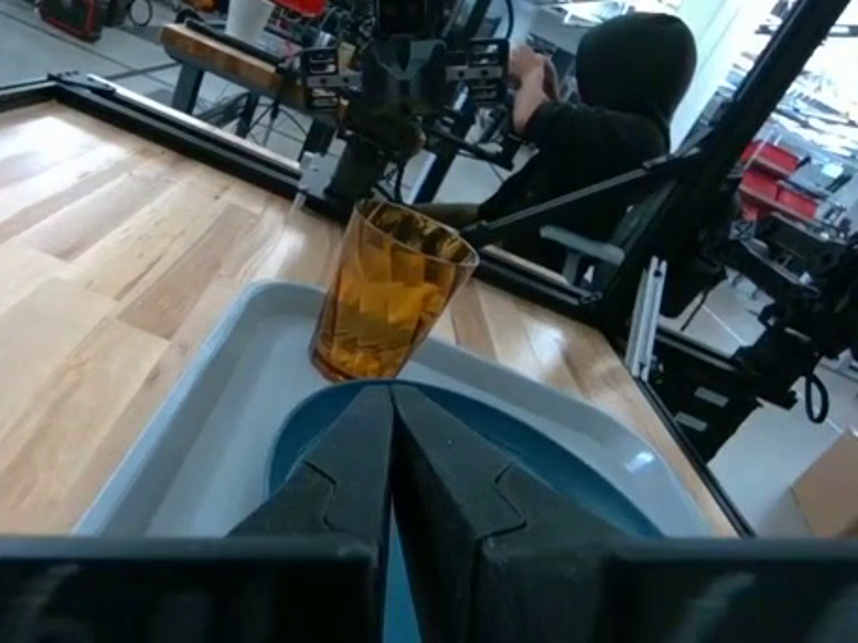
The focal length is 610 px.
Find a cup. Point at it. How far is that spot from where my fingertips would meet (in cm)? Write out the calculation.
Where the fingertips would meet: at (395, 416), depth: about 11.0 cm
Cup: at (407, 260), depth: about 39.9 cm
Ahead = object depth - fingertip depth = 39.9 - 11.0 = 28.9 cm
Right of the fingertips: about 3.4 cm
Down from the fingertips: about -5.1 cm
Distance = sqrt(ahead^2 + right^2 + down^2) = sqrt(28.9^2 + 3.4^2 + (-5.1)^2) = 29.5 cm
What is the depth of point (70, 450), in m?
0.29
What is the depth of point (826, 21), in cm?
61.0
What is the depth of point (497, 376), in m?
0.52
